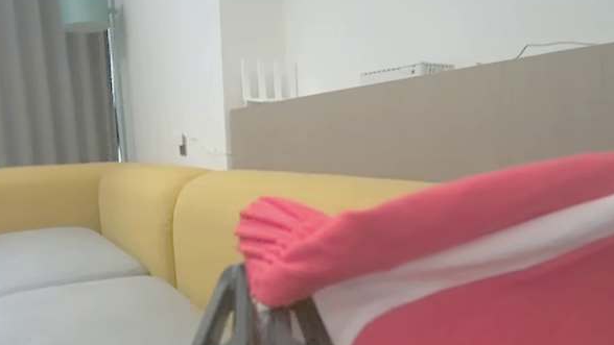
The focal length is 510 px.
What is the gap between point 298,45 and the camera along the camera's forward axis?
6.657 ft

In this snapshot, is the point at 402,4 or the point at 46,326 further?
the point at 402,4

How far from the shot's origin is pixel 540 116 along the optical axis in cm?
89.7

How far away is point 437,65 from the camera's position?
4.157 feet

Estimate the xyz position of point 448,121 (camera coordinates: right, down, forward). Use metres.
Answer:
(0.277, -0.098, 1.057)

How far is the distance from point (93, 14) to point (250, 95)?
1.642 metres

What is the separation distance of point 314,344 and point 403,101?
1114 millimetres

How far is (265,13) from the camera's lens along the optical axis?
2048 millimetres

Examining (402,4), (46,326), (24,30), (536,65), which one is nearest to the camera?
(536,65)

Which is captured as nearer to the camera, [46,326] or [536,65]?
[536,65]

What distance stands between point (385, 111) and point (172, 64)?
1.543 meters

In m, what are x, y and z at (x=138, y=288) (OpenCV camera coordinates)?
(-0.483, 0.332, 1.402)

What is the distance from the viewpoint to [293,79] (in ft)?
6.772

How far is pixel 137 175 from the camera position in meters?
2.077

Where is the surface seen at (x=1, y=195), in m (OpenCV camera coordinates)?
(-1.603, 0.112, 2.537)

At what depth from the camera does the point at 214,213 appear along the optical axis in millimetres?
1307

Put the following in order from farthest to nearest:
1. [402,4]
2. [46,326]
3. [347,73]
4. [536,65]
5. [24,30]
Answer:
1. [24,30]
2. [347,73]
3. [402,4]
4. [46,326]
5. [536,65]

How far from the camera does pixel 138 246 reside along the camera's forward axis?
1.915 m

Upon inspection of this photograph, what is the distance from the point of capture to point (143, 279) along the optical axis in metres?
1.513

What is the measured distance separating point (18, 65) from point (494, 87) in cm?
326.7

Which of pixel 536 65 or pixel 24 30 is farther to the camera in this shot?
pixel 24 30

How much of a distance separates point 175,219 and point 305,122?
1.656ft

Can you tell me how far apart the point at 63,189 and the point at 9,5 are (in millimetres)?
1496
